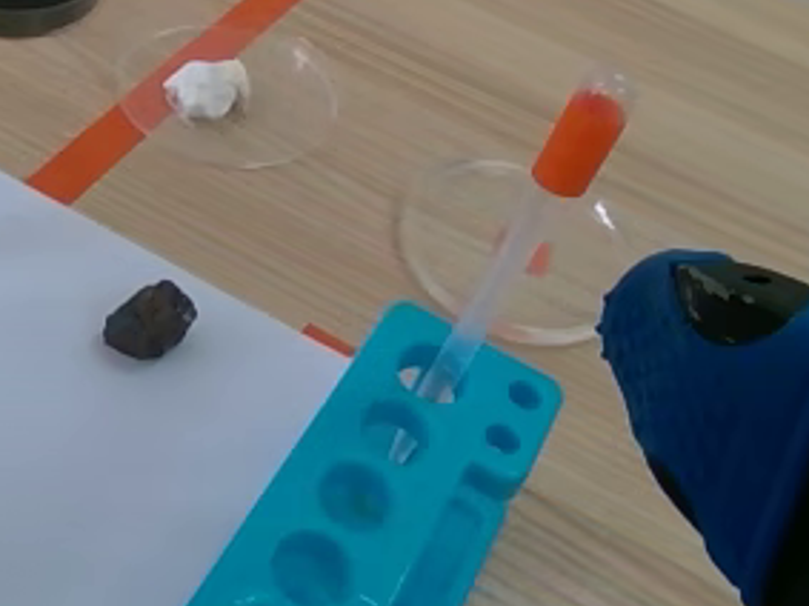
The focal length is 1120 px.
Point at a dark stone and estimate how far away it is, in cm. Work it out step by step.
Pixel: (152, 321)
Opposite edges: (119, 350), (185, 295)
Apparent size = √((185 − 119)² + (350 − 295)²) = 86 px
Physical size ≈ 2.7 cm
Distance from the camera = focal length × physical size ÷ apparent size = 1120 × 2.7 ÷ 86 = 35.2 cm
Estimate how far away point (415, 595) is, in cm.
24.6
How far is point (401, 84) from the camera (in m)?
0.482
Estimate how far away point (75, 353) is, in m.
0.355
